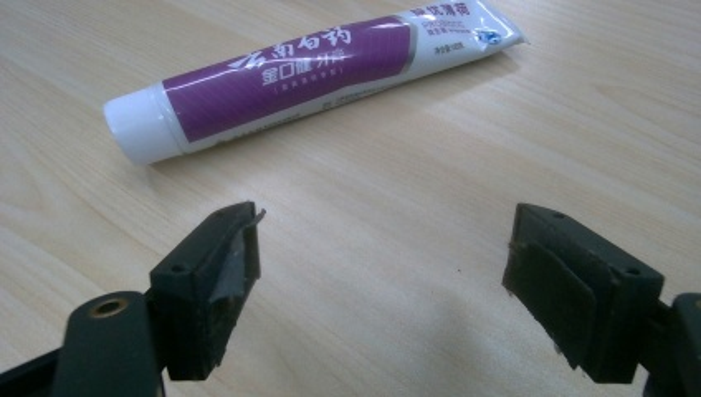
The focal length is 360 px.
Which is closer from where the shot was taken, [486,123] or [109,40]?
[486,123]

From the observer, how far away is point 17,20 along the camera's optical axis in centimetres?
21.0

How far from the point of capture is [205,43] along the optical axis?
0.657ft

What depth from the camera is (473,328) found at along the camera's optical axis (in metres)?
0.126

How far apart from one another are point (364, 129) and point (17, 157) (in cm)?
15.8

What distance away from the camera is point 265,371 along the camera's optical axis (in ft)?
0.391

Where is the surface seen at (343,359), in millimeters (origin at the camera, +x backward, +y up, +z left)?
(-121, -55, 2)

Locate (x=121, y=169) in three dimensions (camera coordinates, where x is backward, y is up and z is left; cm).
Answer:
(-15.8, 1.3, 10.1)

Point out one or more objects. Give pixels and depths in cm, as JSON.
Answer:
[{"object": "toothpaste", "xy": [290, 75], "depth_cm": 14.7}]

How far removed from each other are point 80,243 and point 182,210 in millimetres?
40

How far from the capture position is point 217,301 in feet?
0.233

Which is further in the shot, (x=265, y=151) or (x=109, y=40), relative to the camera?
(x=109, y=40)

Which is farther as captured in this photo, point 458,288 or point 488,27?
point 488,27

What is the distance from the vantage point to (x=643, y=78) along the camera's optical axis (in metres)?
0.185

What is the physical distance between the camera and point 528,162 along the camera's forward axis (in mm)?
160

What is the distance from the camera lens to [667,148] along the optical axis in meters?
0.164

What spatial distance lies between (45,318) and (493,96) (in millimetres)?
210
